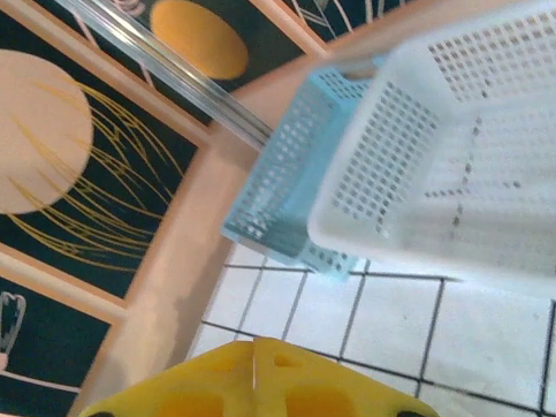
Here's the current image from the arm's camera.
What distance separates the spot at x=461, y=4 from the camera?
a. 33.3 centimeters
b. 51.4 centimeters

b

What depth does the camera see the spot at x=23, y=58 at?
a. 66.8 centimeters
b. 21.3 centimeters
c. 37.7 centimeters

a

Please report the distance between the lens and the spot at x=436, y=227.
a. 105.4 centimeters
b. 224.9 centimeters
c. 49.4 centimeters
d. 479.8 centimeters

c

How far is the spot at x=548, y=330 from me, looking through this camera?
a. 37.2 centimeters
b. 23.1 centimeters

a

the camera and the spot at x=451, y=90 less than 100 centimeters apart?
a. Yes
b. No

a

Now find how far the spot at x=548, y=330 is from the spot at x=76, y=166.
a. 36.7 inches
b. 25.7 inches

b

